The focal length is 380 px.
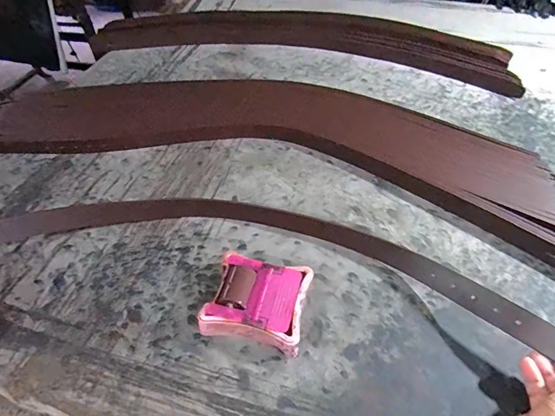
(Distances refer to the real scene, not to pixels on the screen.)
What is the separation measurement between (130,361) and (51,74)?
2.016 m

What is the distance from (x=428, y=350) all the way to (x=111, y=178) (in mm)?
542

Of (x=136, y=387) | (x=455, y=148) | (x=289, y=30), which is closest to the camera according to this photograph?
(x=136, y=387)

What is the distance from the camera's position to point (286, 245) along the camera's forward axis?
1.789 feet

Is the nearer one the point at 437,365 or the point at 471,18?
the point at 437,365

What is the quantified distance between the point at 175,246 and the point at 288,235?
6.47 inches

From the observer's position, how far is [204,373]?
42.1 cm

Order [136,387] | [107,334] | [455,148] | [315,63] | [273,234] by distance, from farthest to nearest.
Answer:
[315,63] > [455,148] > [273,234] > [107,334] > [136,387]

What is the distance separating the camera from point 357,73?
33.82 inches

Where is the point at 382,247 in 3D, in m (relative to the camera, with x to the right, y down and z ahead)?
(0.142, 0.054, 0.523)

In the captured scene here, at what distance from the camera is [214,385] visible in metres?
0.412

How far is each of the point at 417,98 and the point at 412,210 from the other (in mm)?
312

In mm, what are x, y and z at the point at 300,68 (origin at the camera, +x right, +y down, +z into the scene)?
(51, -321, 875)

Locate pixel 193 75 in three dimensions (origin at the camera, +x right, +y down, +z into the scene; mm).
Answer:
(-196, -307, 873)

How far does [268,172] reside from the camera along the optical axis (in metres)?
0.658

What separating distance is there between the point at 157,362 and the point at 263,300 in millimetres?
139

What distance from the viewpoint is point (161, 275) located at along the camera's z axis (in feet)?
1.666

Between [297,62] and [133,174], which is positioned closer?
[133,174]

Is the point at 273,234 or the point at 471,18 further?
the point at 471,18

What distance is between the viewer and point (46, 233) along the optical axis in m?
0.536

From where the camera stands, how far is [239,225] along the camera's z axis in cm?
56.9

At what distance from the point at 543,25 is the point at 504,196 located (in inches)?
27.24

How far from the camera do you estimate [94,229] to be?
0.557 m
